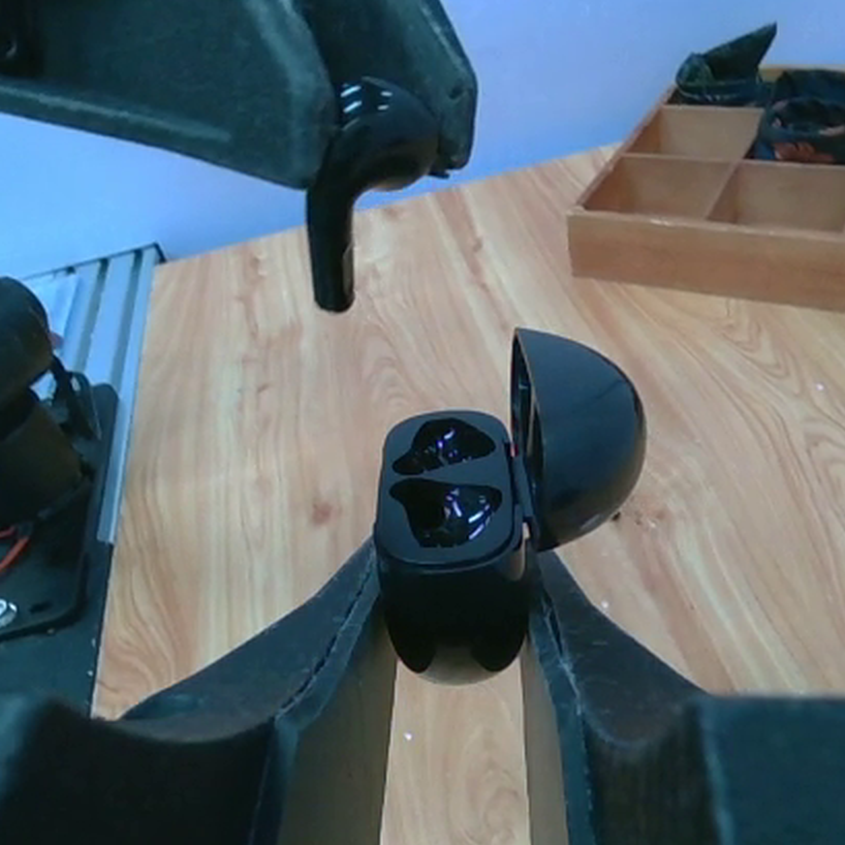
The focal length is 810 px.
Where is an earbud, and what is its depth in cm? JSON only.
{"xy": [385, 145], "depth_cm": 9.8}
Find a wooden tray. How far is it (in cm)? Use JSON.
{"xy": [678, 197], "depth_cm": 57.7}
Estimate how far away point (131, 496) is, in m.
0.465
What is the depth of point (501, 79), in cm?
66.5
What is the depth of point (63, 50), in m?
0.122
